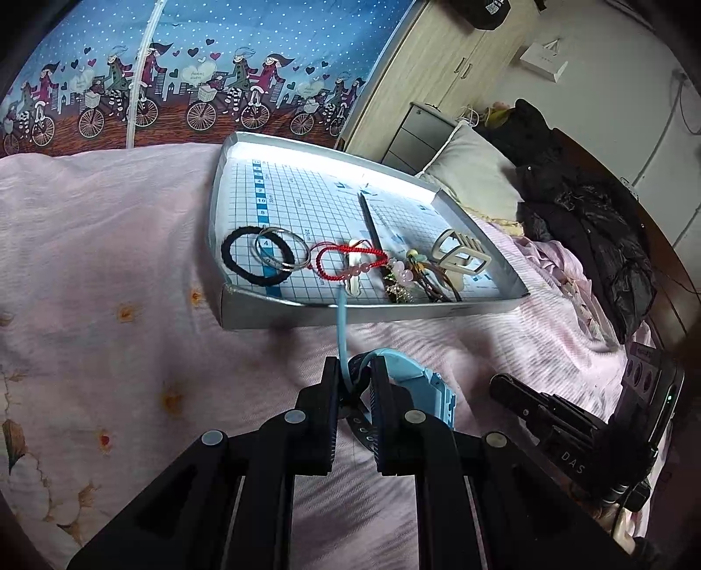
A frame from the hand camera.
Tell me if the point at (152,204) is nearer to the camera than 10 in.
yep
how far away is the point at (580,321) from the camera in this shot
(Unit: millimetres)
386 mm
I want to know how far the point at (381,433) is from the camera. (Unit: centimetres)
7.5 cm
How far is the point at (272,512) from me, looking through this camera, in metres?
0.043 m
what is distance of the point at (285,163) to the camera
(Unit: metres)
0.303 m
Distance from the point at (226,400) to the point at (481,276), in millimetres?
333 mm
